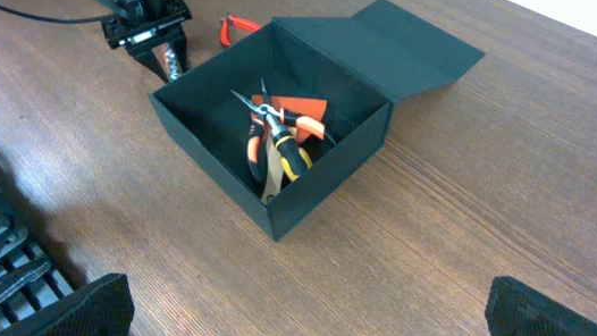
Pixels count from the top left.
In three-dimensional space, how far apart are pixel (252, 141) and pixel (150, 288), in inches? 7.4 inches.
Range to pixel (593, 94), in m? 0.495 meters.
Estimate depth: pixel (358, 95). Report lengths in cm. 42.4 centimeters.
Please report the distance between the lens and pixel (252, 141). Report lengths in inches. 16.8 inches.
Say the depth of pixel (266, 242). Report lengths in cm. 39.6 centimeters.
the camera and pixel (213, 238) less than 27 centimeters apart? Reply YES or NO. NO.
